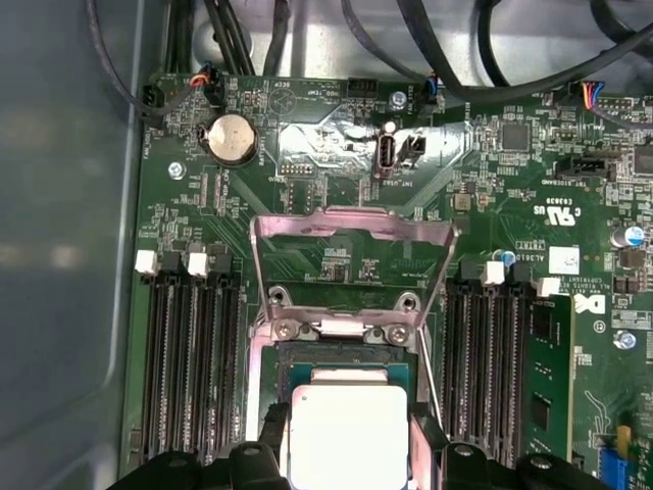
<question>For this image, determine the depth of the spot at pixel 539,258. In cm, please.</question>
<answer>Roughly 17.3 cm</answer>
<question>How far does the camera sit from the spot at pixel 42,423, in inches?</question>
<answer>Roughly 5.0 in</answer>
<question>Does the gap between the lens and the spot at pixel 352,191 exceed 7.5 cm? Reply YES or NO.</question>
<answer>YES</answer>
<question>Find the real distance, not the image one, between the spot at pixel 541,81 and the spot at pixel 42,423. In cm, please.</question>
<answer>Roughly 22.4 cm</answer>
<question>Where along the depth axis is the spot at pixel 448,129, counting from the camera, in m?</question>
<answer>Roughly 0.176 m</answer>
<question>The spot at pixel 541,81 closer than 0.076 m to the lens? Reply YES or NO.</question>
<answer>NO</answer>
